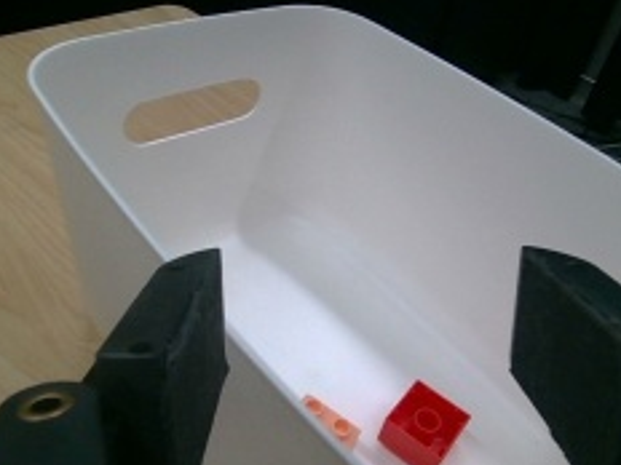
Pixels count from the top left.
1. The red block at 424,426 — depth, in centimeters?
28.4cm
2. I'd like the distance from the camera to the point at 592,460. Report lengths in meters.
0.076m
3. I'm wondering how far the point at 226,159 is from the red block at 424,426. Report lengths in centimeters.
18.5cm
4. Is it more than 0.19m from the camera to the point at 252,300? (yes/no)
Yes
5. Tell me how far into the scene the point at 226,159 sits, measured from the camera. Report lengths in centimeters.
34.6cm
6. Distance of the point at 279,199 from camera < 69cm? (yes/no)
Yes
